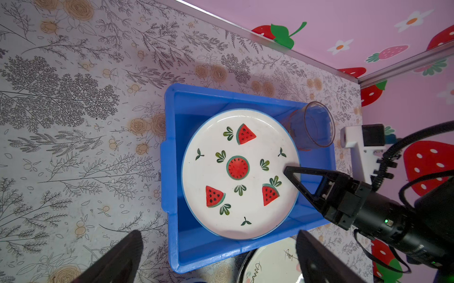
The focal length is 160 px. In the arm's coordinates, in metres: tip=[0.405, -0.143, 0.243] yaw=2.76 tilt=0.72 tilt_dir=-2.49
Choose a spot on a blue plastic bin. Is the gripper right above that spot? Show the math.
Blue plastic bin: pixel (197, 248)
Going straight down, the gripper lands at: (178, 202)
Gap right in the picture ≈ 0.037 m
Gap up in the picture ≈ -0.073 m
Picture right, in the arm's axes = (cos(yaw), sin(yaw)) = (cos(2.76), sin(2.76)) = (-0.928, 0.372)
Picture up, in the arm's axes = (-sin(yaw), cos(yaw)) = (-0.372, -0.928)
Move = gap right * picture right + gap up * picture up = 0.037 * (-0.928, 0.372) + (-0.073) * (-0.372, -0.928) = (-0.007, 0.082) m
New position = tip + move = (0.405, -0.143) + (-0.007, 0.082) = (0.398, -0.061) m
Length of the move = sqrt((-0.007)^2 + 0.082^2) = 0.082 m
Lined up (within 0.02 m)? 0.082 >= 0.02, so no
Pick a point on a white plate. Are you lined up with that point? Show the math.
White plate: pixel (235, 214)
Going straight down, the gripper lands at: (178, 202)
Gap right in the picture ≈ 0.102 m
Gap up in the picture ≈ -0.031 m
Picture right, in the arm's axes = (cos(yaw), sin(yaw)) = (cos(2.76), sin(2.76)) = (-0.928, 0.372)
Picture up, in the arm's axes = (-sin(yaw), cos(yaw)) = (-0.372, -0.928)
Move = gap right * picture right + gap up * picture up = 0.102 * (-0.928, 0.372) + (-0.031) * (-0.372, -0.928) = (-0.083, 0.067) m
New position = tip + move = (0.405, -0.143) + (-0.083, 0.067) = (0.322, -0.076) m
Length of the move = sqrt((-0.083)^2 + 0.067^2) = 0.107 m
Lined up (within 0.02 m)? 0.107 >= 0.02, so no
